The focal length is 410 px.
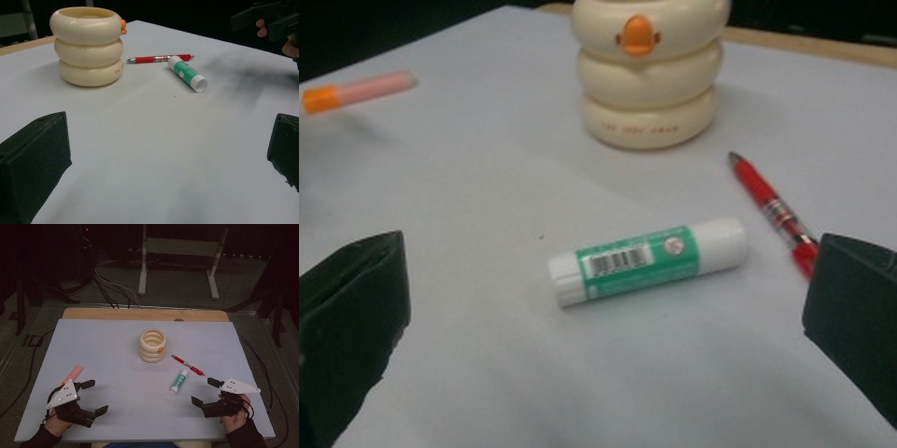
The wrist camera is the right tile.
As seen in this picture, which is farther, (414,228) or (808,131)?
(808,131)

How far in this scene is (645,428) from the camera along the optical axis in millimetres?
160

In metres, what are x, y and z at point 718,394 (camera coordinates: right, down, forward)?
(0.048, 0.069, 0.168)

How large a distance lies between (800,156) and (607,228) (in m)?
0.142

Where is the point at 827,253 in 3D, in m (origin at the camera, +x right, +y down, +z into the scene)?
(0.046, 0.006, 0.085)

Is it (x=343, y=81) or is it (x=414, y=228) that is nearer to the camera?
(x=414, y=228)

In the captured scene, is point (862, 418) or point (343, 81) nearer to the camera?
point (862, 418)

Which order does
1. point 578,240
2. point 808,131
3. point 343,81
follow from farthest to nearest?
point 343,81 > point 808,131 > point 578,240

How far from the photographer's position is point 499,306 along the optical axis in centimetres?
20.7

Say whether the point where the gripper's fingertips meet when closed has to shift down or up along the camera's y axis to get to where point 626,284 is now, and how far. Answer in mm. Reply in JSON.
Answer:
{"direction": "down", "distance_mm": 22}

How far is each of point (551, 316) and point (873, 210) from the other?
188 mm

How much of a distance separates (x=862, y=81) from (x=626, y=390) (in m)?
0.331

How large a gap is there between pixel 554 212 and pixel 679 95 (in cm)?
11.1

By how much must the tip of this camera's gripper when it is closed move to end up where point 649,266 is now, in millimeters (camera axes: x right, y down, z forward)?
(24, 13, 80)

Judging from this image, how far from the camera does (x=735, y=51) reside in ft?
1.373

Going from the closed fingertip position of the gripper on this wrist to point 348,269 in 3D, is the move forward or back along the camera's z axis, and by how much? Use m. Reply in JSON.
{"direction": "back", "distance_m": 0.046}

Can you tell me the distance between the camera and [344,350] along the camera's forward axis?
0.062 m

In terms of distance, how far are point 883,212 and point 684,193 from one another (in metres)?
0.106

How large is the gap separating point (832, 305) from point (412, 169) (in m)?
0.303

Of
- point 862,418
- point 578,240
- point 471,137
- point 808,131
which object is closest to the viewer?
point 862,418

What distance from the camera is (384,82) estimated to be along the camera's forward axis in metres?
0.419

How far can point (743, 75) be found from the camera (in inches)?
14.86

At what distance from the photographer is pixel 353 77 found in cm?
47.4

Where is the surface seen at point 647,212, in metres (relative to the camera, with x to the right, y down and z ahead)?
(0.030, -0.007, 0.252)

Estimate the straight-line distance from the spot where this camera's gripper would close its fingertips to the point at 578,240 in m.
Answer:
0.126

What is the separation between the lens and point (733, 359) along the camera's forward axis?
7.02 inches

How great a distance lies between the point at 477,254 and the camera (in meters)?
0.236
